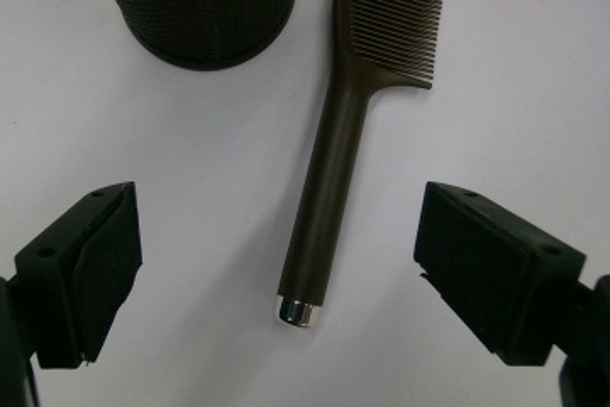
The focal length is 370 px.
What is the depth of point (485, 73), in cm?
17.1
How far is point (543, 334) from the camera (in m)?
0.070
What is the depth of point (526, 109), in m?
0.169
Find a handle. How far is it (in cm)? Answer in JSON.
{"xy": [314, 238], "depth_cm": 14.5}
